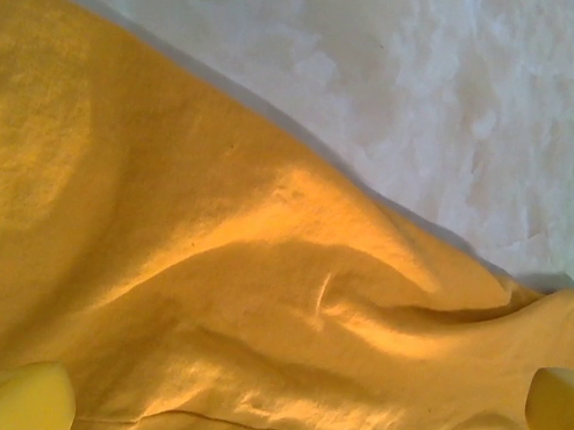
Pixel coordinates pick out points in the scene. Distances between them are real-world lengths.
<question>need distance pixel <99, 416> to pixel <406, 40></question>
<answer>I'd say 20.7 centimetres.</answer>
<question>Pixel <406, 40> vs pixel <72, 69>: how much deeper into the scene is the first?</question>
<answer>My estimate is 9.0 centimetres.</answer>
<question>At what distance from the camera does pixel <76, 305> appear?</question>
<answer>It's about 14.0 centimetres away.</answer>
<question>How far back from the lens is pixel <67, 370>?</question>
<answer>About 14.1 centimetres from the camera.</answer>
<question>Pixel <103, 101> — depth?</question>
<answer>It's about 13.8 centimetres away.</answer>
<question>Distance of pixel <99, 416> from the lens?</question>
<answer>14.9 centimetres from the camera.</answer>
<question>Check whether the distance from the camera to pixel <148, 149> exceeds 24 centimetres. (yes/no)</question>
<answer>No</answer>
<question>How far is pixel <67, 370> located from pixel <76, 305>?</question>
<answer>It comes to 2.1 centimetres.</answer>
